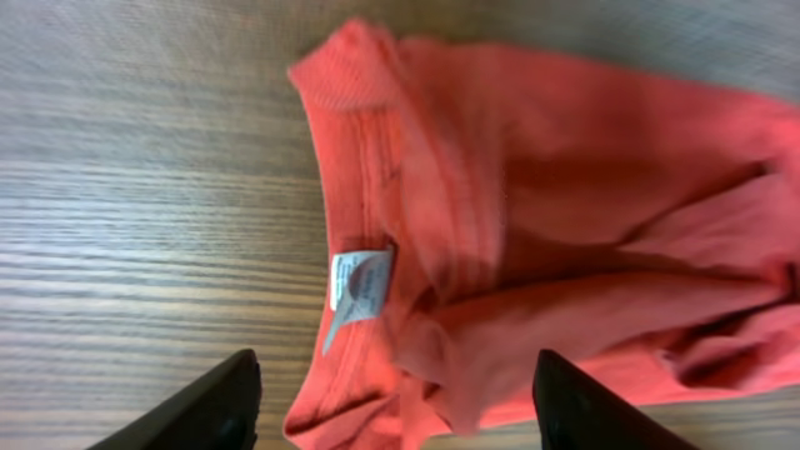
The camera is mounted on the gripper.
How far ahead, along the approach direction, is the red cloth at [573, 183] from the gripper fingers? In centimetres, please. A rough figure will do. approx. 8 cm
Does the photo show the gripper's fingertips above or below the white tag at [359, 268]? below
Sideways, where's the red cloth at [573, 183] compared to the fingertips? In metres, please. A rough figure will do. right 0.07 m
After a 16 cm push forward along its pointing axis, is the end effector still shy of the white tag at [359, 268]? nope
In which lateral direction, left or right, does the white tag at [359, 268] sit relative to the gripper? left
